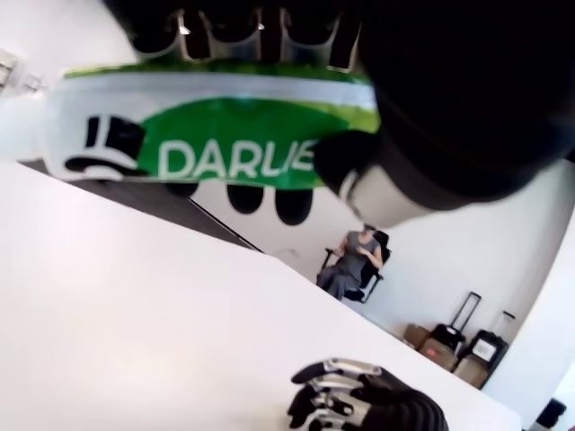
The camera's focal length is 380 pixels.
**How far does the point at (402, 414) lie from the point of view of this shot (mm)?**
209

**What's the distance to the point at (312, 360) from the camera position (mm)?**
453

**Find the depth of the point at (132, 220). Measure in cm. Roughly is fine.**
63

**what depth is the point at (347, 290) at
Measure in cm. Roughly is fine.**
420

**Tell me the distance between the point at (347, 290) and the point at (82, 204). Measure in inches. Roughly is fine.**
153

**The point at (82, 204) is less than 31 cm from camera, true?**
no

